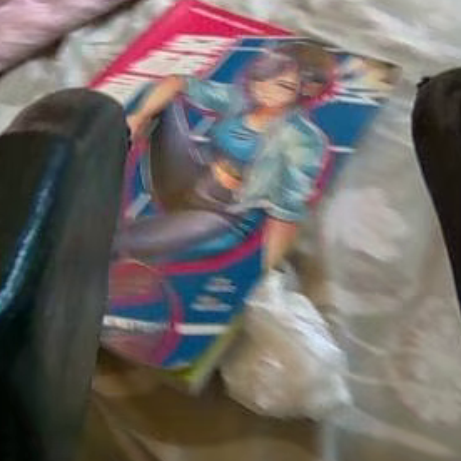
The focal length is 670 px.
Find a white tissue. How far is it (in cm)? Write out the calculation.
Pixel: (286, 368)
Endpoints: (247, 304), (312, 418)
Size in the image = √((312 - 247)² + (418 - 304)²) = 131 px
Real size ≈ 5.3 cm
Depth = focal length · real size / size in the image = 670 · 5.3 / 131 = 27.1 cm
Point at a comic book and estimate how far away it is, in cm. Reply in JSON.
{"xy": [248, 112], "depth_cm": 35.4}
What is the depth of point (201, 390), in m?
0.27
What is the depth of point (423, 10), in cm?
42.9
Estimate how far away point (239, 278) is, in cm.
29.2
